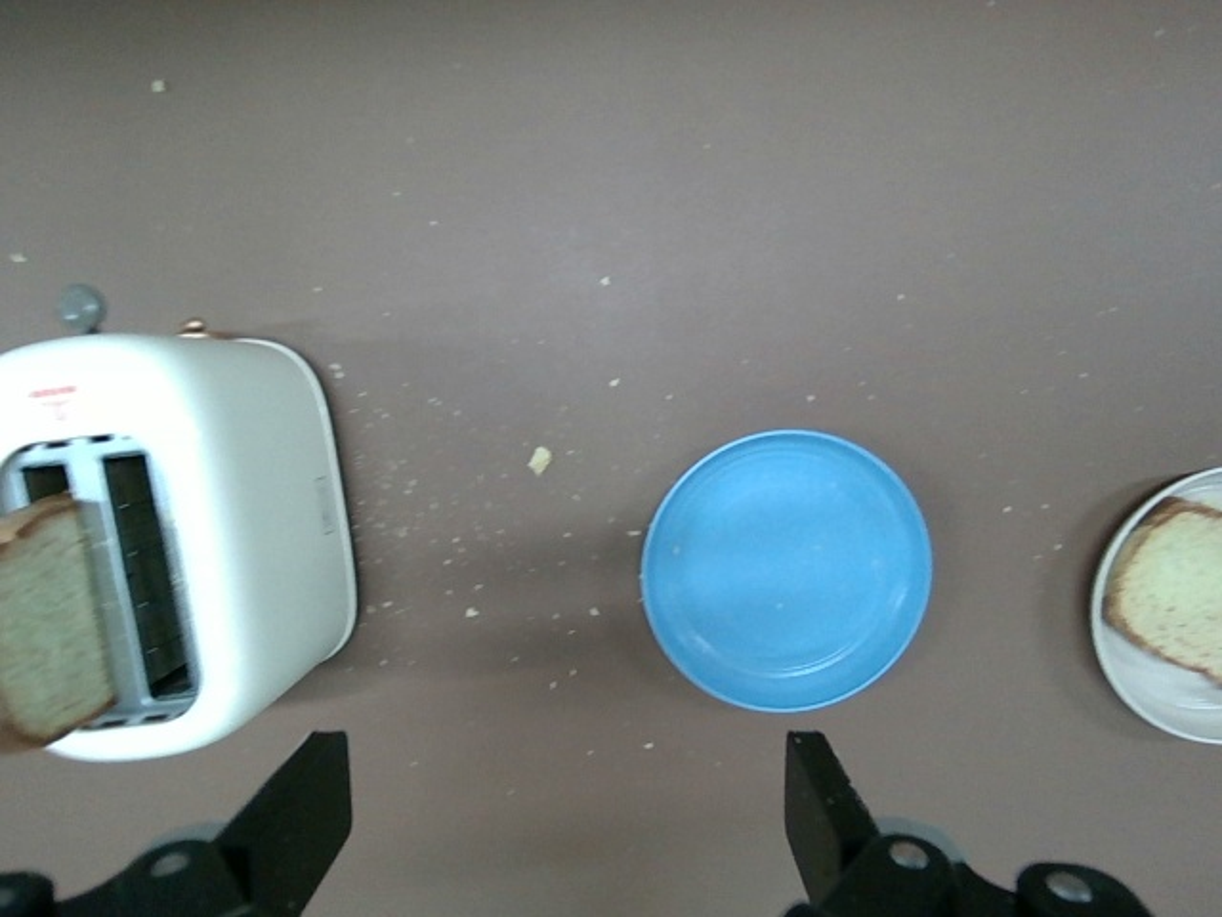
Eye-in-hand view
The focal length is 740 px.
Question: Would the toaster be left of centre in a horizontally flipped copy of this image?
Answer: no

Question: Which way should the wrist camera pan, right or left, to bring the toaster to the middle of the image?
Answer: left

